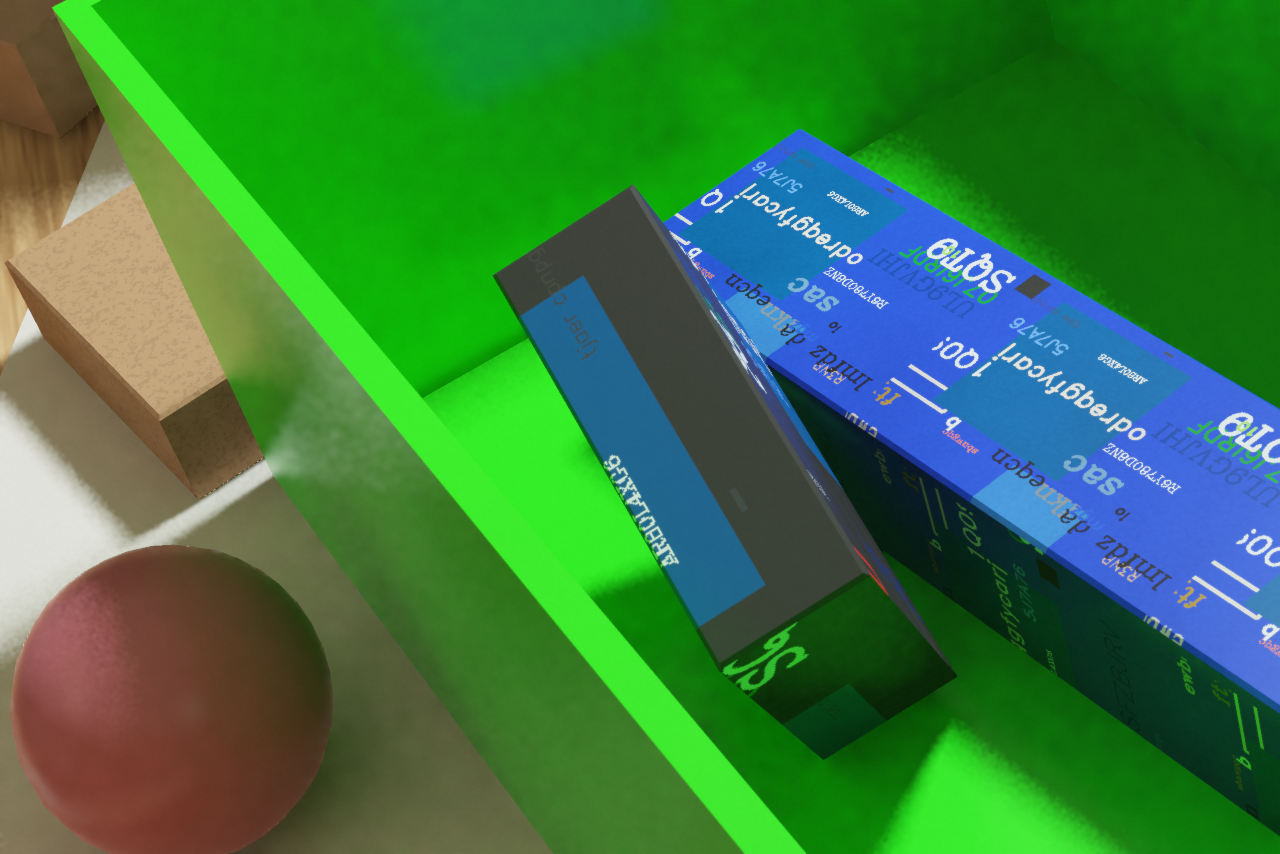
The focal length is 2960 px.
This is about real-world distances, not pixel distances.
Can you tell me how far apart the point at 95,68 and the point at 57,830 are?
0.143 meters

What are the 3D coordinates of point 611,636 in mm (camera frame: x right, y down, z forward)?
(-4, 27, 382)

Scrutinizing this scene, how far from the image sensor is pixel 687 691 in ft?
1.748

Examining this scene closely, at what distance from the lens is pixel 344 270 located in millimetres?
585

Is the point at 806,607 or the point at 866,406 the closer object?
the point at 806,607

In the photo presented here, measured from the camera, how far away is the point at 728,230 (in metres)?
0.567

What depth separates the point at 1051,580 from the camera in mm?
490

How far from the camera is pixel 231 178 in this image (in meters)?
0.478

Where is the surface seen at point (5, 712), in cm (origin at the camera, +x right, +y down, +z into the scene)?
(-12.4, 5.6, 57.9)

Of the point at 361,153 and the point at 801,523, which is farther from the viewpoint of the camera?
the point at 361,153

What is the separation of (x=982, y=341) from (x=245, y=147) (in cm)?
14.5

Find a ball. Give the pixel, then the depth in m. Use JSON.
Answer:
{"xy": [171, 703], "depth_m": 0.499}

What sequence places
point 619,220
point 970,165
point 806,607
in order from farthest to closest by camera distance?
point 970,165, point 619,220, point 806,607

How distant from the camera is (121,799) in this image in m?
0.503

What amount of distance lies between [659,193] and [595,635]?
24.3 cm

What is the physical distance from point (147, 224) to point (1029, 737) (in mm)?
243

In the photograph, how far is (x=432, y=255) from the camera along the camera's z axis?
594mm

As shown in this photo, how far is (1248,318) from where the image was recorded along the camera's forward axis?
56.6cm
